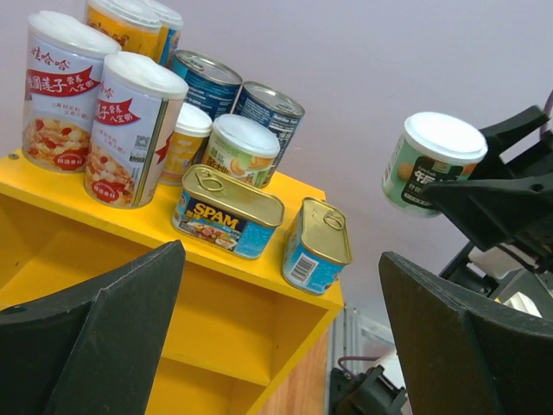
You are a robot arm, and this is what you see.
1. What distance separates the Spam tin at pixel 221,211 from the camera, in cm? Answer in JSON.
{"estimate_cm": 30.4}
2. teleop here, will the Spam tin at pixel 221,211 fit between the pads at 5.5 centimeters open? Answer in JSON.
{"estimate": false}
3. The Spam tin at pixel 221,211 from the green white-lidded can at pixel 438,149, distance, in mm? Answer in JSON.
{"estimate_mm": 187}
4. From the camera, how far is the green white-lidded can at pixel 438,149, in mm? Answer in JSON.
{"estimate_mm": 259}
